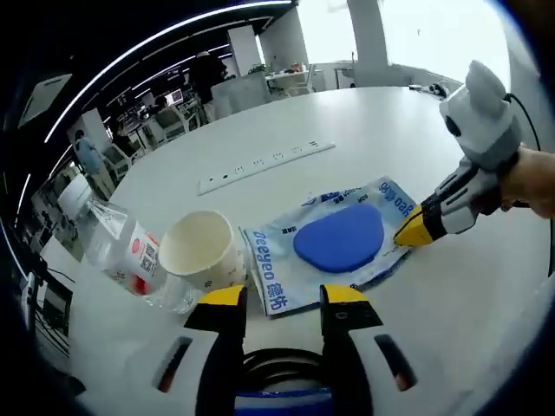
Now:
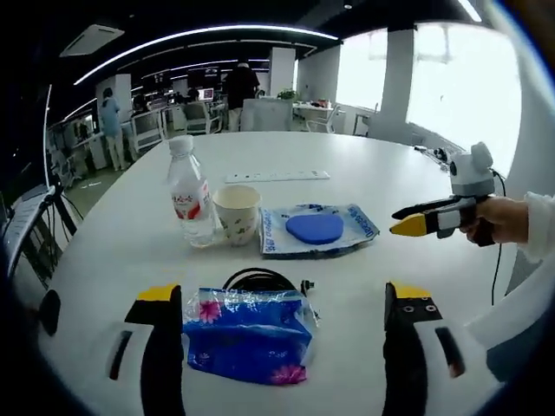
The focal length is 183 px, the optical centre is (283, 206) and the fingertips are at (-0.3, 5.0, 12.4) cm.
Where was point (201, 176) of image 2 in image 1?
[122, 232]
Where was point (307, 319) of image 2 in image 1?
out of view
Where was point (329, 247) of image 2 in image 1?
[371, 273]
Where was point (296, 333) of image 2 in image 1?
out of view
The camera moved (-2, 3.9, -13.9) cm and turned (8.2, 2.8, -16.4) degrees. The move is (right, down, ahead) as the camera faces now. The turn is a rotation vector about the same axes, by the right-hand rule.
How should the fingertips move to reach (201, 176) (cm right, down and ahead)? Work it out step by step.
Same point in image 1: (122, 232)
Lens distortion: too large to triangulate
Depth ≈ 23.2 cm
Right of the camera ≈ -11.2 cm
Down from the camera ≈ -4.1 cm
From the fingertips = (right, down, depth) − fingertips = (-11.2, -4.1, 23.2) − (-0.3, 5.0, 12.4) = (-10.9, -9.1, 10.8) cm
Would the fingertips close on that exact spot? no
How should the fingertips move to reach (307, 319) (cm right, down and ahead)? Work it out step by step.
Same point in image 1: out of view, so can't triangulate
Depth ≈ 15.7 cm
Right of the camera ≈ 2.4 cm
Down from the camera ≈ 11.3 cm
From the fingertips = (right, down, depth) − fingertips = (2.4, 11.3, 15.7) − (-0.3, 5.0, 12.4) = (2.7, 6.3, 3.3) cm
Would the fingertips close on that exact spot? no
